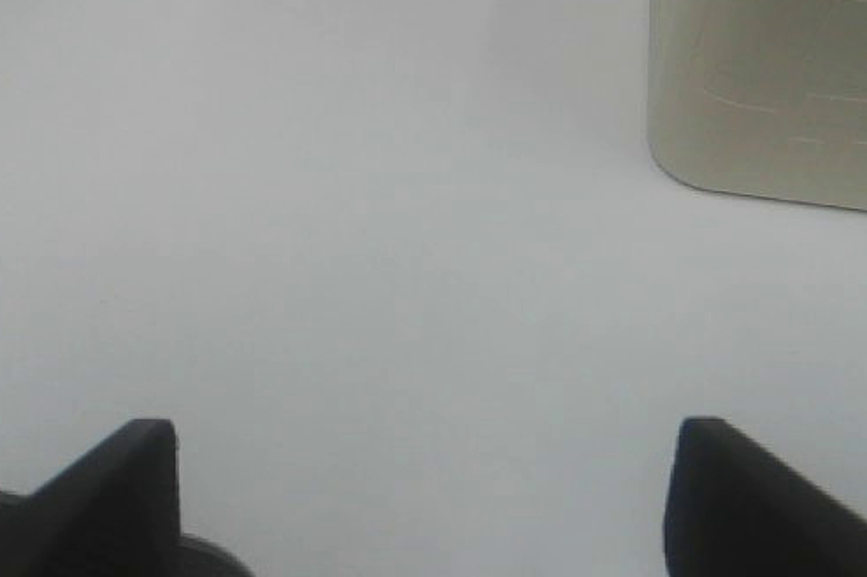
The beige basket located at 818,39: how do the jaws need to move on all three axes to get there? Right: 152 millimetres, then up: 29 millimetres, then forward: 233 millimetres
